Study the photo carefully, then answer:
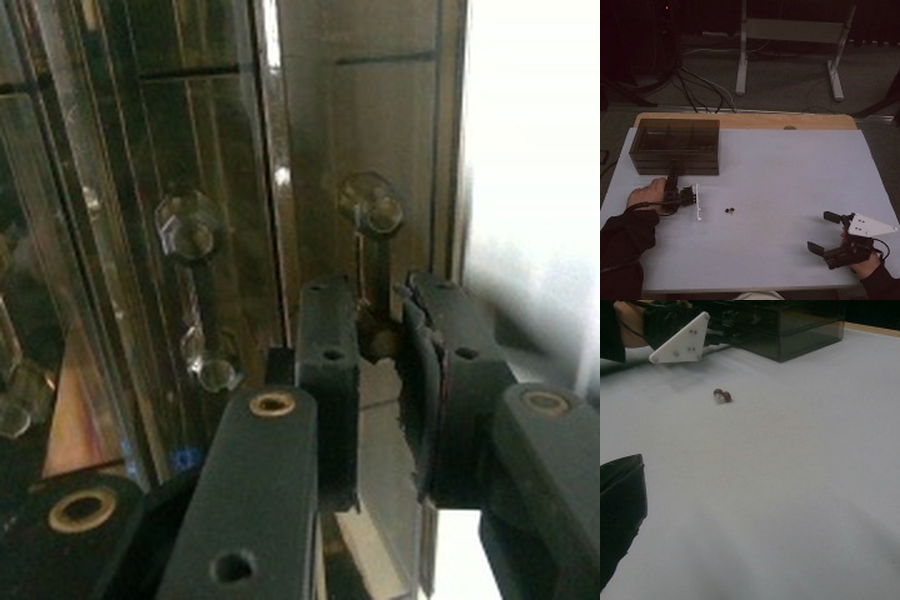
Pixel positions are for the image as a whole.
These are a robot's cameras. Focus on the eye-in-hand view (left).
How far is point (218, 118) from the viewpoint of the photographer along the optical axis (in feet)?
0.257

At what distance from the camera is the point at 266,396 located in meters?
0.067

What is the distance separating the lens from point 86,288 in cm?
8.3

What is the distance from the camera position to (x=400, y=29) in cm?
7.8

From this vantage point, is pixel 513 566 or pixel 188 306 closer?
pixel 513 566

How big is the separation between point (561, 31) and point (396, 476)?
0.091 m

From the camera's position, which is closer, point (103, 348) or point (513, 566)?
point (513, 566)

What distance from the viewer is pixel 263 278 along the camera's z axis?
0.290 feet

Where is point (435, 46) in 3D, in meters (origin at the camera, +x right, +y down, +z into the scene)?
(0.020, -0.038, 0.080)

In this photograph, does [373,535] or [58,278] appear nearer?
[58,278]

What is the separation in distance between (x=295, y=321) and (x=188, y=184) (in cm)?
2.9

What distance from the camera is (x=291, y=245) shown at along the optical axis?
0.088 metres

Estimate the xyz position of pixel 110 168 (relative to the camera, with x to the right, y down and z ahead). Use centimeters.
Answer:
(-2.6, -1.8, 7.7)

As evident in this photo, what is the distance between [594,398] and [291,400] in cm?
4.8

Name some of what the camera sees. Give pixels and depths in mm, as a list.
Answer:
- smoky drawer box [108,226]: 80 mm

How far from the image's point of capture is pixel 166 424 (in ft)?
0.314

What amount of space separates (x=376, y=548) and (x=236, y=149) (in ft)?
0.324

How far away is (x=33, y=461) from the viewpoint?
0.092 meters
